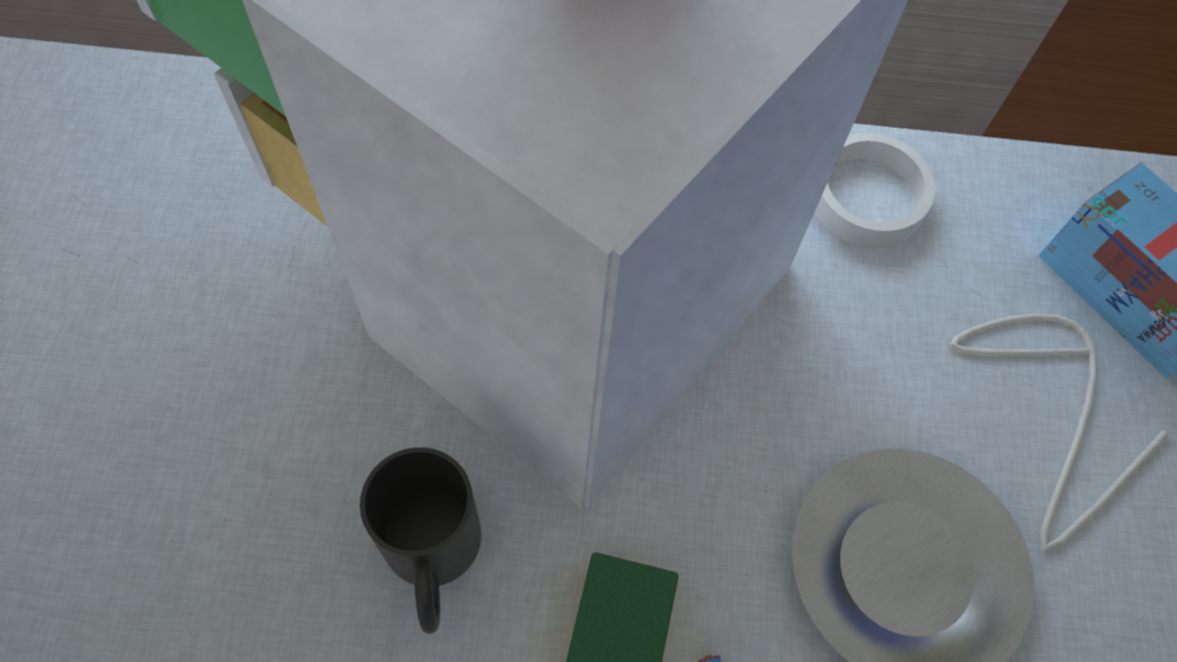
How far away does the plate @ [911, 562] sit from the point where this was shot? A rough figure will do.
64 centimetres
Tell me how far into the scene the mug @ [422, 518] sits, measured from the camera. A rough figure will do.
64 centimetres
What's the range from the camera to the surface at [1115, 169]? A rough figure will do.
79 centimetres
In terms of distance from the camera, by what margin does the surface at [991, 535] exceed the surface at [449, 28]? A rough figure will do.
24 centimetres
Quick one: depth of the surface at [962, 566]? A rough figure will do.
64 centimetres
